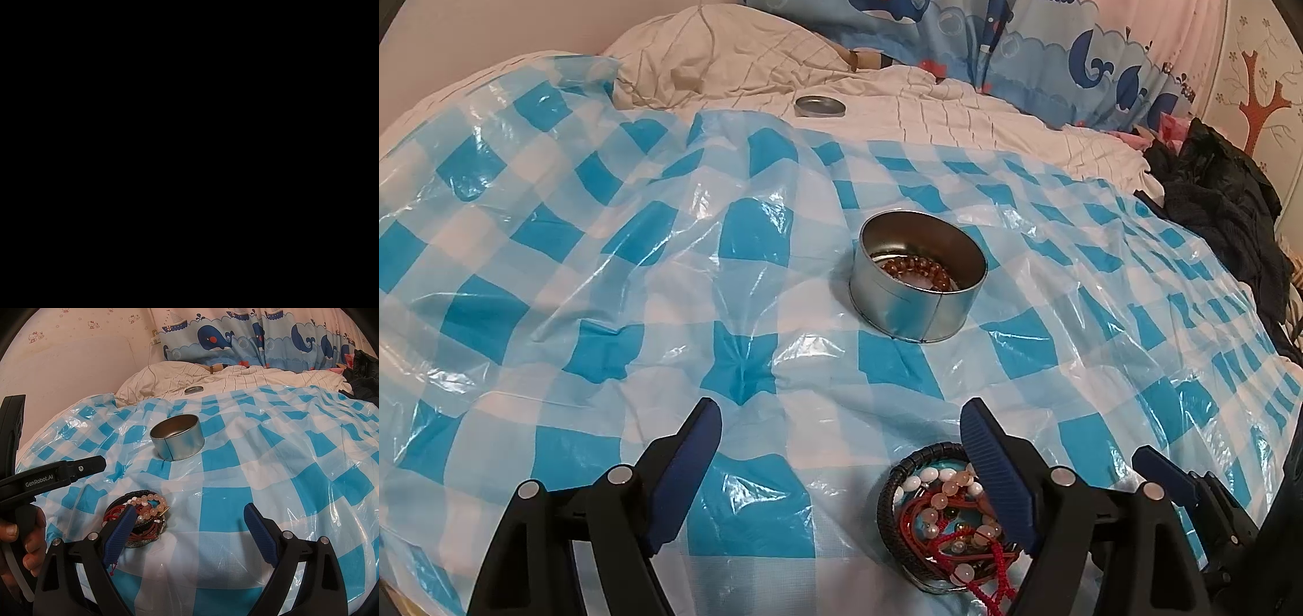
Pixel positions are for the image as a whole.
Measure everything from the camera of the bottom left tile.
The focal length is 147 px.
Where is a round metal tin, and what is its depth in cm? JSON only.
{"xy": [177, 444], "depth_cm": 24.7}
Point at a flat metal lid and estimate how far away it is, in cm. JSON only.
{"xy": [193, 390], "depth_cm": 69.1}
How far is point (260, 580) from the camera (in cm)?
8.3
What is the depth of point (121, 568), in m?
0.117
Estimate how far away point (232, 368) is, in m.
0.796
